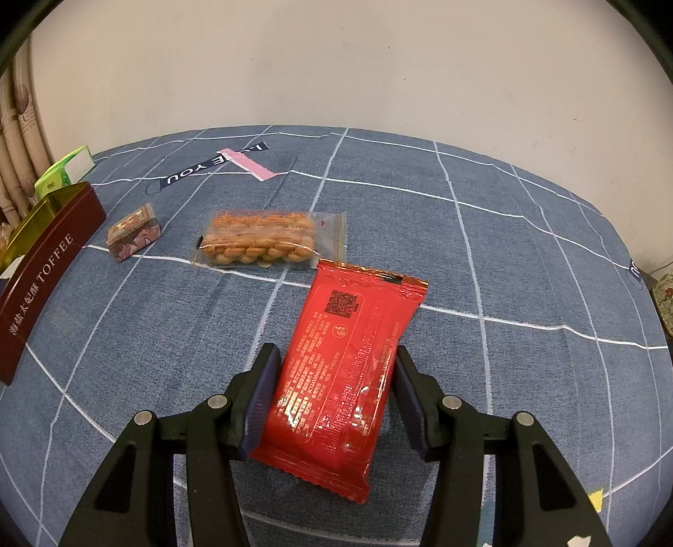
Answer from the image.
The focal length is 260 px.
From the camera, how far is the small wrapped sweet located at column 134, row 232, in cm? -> Around 16 cm.
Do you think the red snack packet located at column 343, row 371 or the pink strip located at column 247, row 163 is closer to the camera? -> The red snack packet is nearer.
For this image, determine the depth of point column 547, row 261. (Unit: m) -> Point column 547, row 261 sits about 0.18 m away.
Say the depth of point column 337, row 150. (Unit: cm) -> It's 28 cm away.
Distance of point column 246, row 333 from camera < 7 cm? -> No
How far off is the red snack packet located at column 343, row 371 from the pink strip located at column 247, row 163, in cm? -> I get 25 cm.
